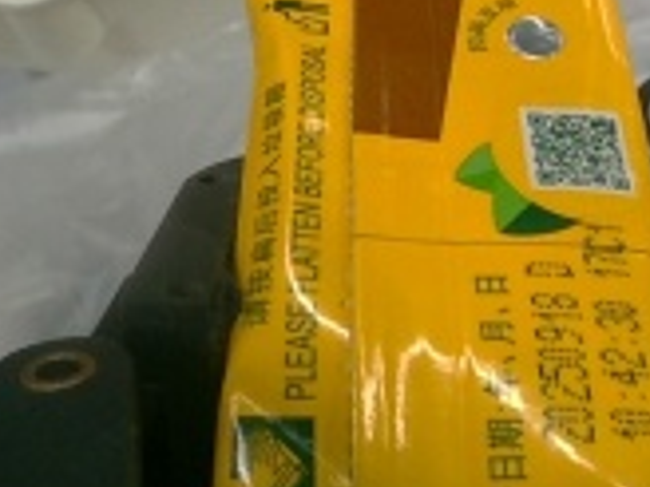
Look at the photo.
* **the spot at pixel [576, 251] z distance from camera:** 8 cm
* **the carton at [457, 318] distance from viewpoint:** 8 cm
* **line length the spot at pixel [9, 378] to the spot at pixel [612, 279]:** 5 cm
